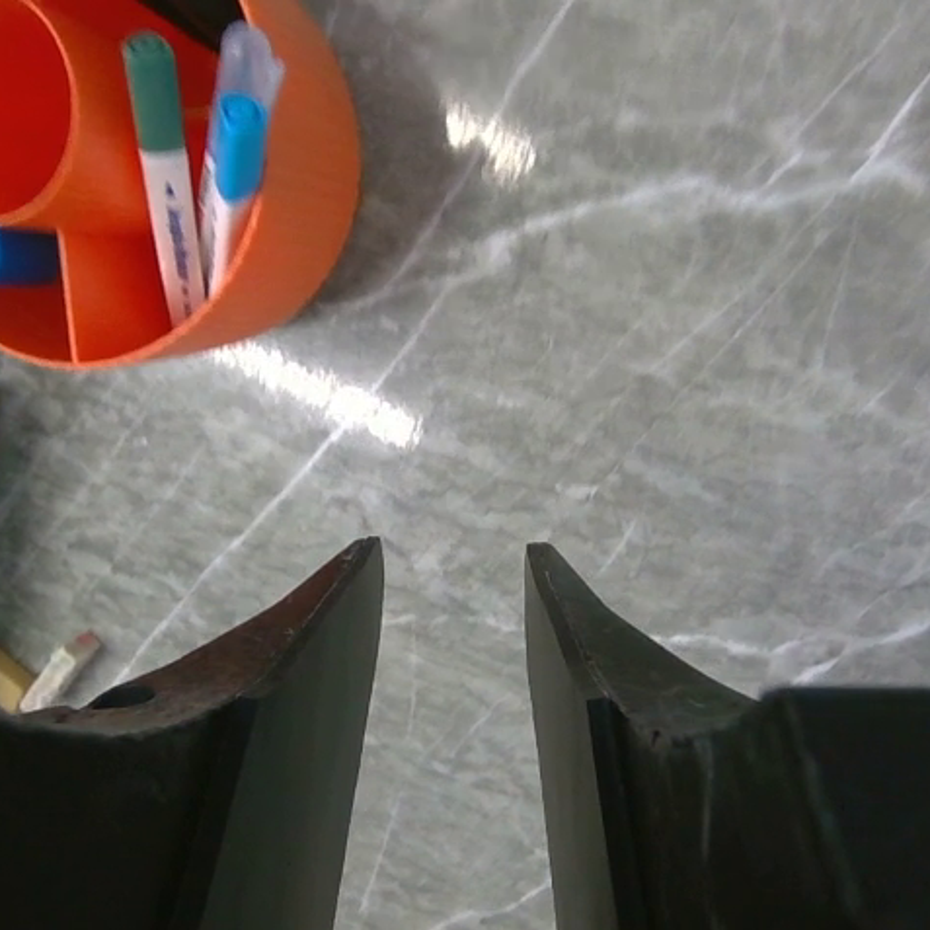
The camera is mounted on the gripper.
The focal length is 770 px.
Q: To approach the blue marker @ x=234, y=137 from its side facing away from the gripper, should you come in from the right or left, in the camera's view?
A: left
Q: If someone said the camera shows the blue marker @ x=234, y=137 on the gripper's left, would you disagree or agree?
A: agree
